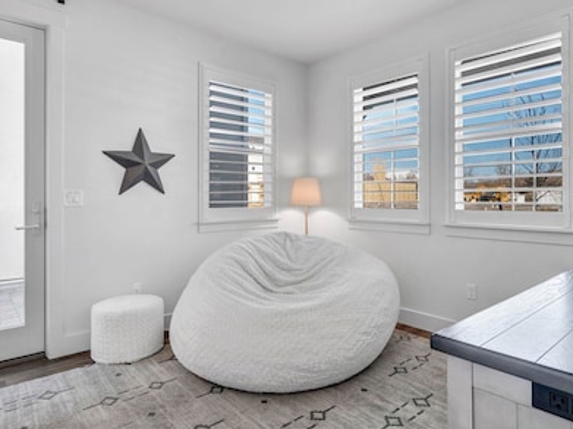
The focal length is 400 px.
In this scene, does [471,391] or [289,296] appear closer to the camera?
[471,391]

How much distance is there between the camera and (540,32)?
2654 millimetres

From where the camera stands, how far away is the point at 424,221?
341 centimetres

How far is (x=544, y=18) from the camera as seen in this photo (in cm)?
262

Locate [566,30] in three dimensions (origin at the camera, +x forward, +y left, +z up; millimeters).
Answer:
(2538, -1859, 1226)

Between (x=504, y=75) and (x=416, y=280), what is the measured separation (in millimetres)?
1791

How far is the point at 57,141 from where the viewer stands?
2918 millimetres

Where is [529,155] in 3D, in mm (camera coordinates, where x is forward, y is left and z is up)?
(2745, -1714, 415)

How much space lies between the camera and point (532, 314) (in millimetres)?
1196

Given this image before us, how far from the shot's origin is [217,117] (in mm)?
3806

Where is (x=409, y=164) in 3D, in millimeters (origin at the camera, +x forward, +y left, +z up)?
(3542, -1107, 451)

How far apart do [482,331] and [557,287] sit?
693 millimetres

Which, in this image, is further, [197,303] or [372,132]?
[372,132]

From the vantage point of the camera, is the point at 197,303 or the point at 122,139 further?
the point at 122,139

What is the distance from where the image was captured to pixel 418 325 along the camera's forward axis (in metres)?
3.49

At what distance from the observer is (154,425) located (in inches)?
81.9

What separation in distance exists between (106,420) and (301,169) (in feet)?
10.0

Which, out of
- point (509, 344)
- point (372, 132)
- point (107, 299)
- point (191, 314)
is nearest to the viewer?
point (509, 344)

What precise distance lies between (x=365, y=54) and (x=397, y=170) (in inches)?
48.1

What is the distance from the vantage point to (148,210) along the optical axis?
3.40 m

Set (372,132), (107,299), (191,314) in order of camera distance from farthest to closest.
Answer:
(372,132) → (107,299) → (191,314)

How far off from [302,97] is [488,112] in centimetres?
216

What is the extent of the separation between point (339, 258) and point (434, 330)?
1011 millimetres
